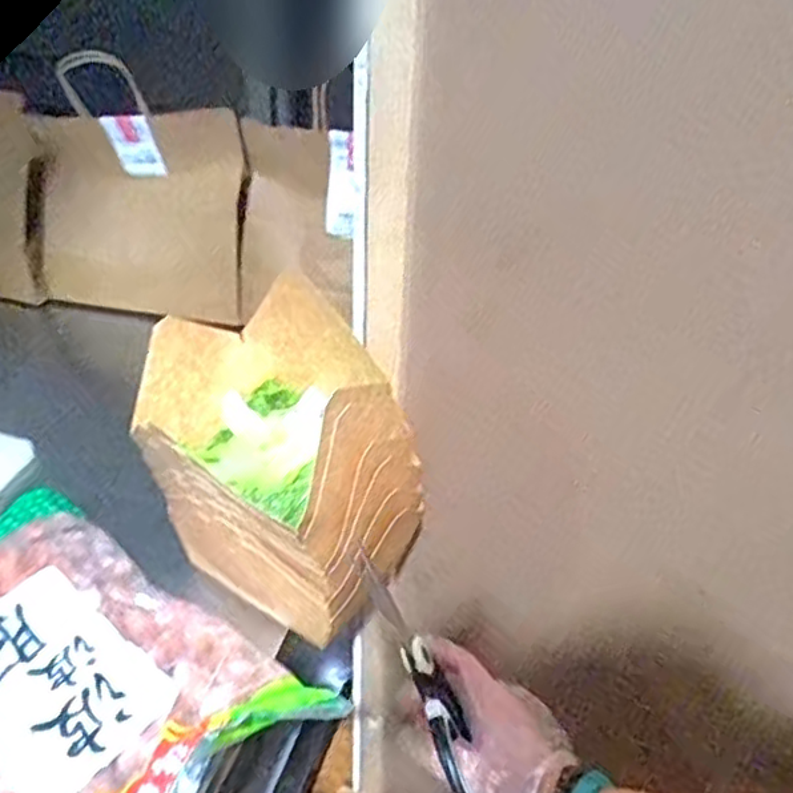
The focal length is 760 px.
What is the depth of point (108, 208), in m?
0.96
